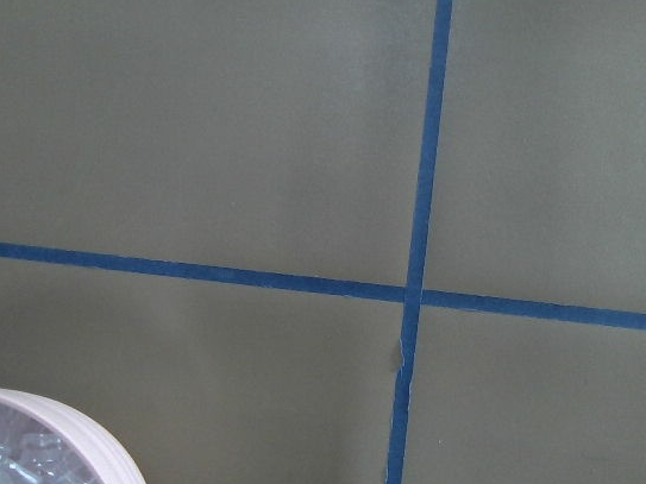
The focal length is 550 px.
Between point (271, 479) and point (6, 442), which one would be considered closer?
point (6, 442)

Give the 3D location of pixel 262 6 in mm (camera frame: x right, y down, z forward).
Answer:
(-41, -160, 377)

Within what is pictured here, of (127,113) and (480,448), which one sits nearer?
(480,448)

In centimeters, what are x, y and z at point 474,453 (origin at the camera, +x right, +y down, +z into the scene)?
(9.2, 13.0, 33.2)

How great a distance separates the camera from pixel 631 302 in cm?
33.1

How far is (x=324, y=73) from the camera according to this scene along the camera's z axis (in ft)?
1.205

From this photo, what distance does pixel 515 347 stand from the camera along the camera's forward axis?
13.21 inches

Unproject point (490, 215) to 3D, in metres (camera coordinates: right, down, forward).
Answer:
(0.106, -0.017, 0.345)

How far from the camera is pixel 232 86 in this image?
374mm

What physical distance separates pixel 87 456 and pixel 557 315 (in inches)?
10.70

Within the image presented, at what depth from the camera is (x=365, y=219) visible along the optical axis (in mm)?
354

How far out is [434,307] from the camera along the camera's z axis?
34.4cm

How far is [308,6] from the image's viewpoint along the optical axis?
1.225 feet

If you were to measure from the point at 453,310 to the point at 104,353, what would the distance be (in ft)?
0.750

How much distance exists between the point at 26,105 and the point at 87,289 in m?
0.137

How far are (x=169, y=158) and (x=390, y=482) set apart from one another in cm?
25.3

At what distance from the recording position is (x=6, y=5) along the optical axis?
39.9 cm

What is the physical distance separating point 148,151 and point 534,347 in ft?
0.924

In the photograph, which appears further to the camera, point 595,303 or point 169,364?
point 169,364

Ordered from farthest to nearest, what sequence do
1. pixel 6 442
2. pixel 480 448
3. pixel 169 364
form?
1. pixel 169 364
2. pixel 480 448
3. pixel 6 442

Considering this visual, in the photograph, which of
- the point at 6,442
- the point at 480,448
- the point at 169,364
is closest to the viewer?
the point at 6,442

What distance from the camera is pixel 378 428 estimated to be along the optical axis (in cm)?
34.0

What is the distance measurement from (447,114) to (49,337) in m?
0.300
